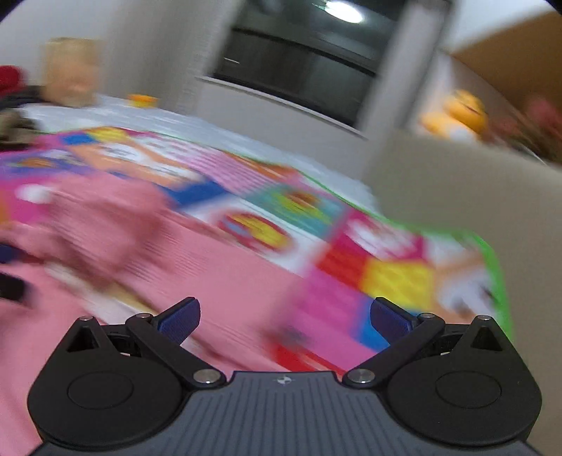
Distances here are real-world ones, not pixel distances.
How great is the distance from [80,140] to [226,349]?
620 mm

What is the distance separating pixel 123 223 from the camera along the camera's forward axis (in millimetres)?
215

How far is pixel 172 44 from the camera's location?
5.192 ft

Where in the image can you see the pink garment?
(197,266)

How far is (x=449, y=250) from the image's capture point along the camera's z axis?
0.364m

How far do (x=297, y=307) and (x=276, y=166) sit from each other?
0.542m

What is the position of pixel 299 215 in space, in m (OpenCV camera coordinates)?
(0.029, -0.049, 0.507)

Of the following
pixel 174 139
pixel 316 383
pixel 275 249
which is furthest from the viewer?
pixel 174 139

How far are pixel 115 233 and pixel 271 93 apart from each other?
2027 millimetres

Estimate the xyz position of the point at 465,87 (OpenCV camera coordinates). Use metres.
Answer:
(0.879, -0.747, 0.885)

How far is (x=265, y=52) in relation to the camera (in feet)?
5.694

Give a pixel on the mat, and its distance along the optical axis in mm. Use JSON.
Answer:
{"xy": [397, 280], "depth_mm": 368}

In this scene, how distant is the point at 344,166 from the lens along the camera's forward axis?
6.323 ft

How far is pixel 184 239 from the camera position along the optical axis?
259mm

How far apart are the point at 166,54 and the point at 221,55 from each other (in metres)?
0.476

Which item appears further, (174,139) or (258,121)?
(258,121)

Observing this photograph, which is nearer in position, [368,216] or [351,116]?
[368,216]

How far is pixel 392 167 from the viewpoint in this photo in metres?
0.903

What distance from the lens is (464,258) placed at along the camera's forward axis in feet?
1.084
